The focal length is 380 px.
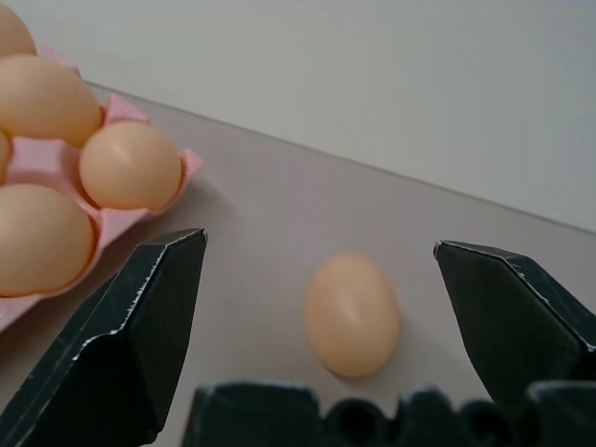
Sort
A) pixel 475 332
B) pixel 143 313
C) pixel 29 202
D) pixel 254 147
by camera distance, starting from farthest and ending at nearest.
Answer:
pixel 254 147 → pixel 29 202 → pixel 475 332 → pixel 143 313

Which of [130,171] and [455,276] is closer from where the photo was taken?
[455,276]

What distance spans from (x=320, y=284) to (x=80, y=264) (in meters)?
0.09

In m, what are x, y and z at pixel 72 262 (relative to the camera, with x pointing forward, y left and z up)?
(0.130, 0.078, -0.013)

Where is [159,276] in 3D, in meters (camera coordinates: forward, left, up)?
(0.066, 0.024, -0.009)

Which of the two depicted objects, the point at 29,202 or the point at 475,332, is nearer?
the point at 475,332

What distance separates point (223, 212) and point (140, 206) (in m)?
0.04

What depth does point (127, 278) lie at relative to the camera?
0.06 meters

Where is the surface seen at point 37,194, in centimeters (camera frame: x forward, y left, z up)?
(12.5, 8.7, 1.0)

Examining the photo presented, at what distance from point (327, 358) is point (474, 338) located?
6.9cm

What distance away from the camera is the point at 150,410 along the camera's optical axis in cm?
6.3

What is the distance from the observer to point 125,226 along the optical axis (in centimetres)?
14.4

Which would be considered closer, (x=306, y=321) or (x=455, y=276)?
(x=455, y=276)

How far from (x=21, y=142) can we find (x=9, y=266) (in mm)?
57

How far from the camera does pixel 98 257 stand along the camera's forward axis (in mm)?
142

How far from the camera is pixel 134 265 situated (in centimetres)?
6.7

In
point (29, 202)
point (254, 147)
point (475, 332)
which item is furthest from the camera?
point (254, 147)

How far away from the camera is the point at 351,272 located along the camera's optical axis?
0.474 ft

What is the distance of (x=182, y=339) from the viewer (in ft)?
0.26

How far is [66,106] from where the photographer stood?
0.506 feet

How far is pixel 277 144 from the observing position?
0.721ft
